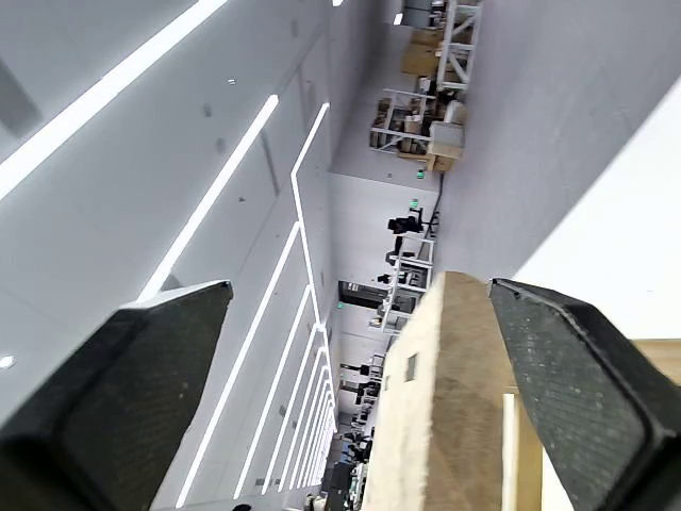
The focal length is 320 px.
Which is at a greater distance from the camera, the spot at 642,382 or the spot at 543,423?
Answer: the spot at 543,423
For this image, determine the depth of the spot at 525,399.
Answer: about 3.2 inches
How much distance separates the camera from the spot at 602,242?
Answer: about 15.9 inches
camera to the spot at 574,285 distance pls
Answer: about 17.6 inches
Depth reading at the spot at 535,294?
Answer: about 3.0 inches
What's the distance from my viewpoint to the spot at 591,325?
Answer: about 2.4 inches
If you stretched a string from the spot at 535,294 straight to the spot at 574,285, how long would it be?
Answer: about 17.9 inches
